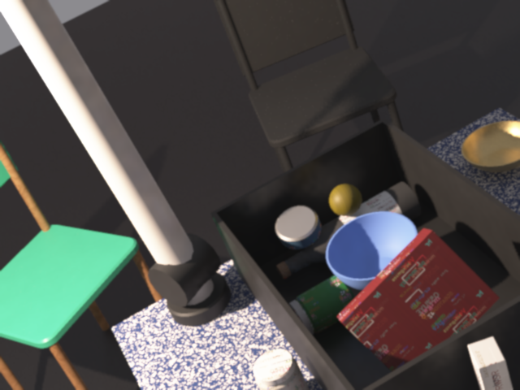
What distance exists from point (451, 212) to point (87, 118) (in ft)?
2.288

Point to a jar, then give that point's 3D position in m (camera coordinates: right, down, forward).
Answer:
(322,304), at (0.112, 0.194, 1.627)

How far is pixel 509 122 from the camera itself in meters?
1.916

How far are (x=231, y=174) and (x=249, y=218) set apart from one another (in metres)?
1.929

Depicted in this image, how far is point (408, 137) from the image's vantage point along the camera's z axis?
1.765 m

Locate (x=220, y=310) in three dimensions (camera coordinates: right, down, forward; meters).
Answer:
(-0.077, 0.226, 1.796)

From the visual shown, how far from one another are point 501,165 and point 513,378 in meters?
0.533

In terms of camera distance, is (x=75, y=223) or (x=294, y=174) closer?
(x=294, y=174)

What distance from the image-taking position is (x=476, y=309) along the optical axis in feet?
4.774

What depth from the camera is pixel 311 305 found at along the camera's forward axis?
162.6 cm

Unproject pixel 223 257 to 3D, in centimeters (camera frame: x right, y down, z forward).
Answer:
(-13.3, 22.4, 331.5)

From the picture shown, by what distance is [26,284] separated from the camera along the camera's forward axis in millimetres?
2745

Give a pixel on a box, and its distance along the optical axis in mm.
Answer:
[417, 301], 1450 mm

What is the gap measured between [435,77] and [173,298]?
2322mm

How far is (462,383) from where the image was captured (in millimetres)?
1367

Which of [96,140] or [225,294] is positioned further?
[225,294]

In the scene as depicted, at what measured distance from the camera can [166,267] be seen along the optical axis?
173.9 centimetres

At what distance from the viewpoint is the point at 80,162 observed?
425.8 cm

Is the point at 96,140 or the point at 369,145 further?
the point at 369,145
